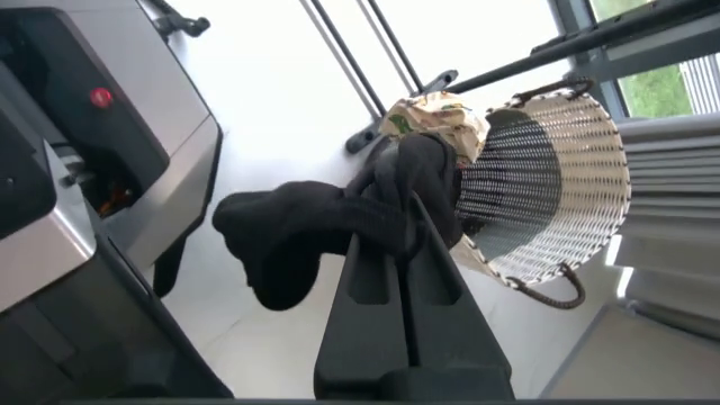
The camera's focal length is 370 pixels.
how far away is the spot at pixel (x=516, y=349) from the camera in this shot
(Unit: centimetres)

125.1

Check which of the spot at pixel (x=567, y=16) and the spot at pixel (x=537, y=159) is farther from the camera.

spot at pixel (x=567, y=16)

How far does the camera sit from the spot at pixel (x=674, y=125) (centimetres)?

100.5

Estimate depth: the spot at pixel (x=271, y=123). (Unit: centimetres)

87.1

Given the spot at pixel (x=599, y=281) and the spot at pixel (x=107, y=134), return the one closer to the camera.

spot at pixel (x=107, y=134)

What's the distance between the spot at pixel (x=107, y=134) and the spot at pixel (x=567, y=16) (centimetres)?

136.2

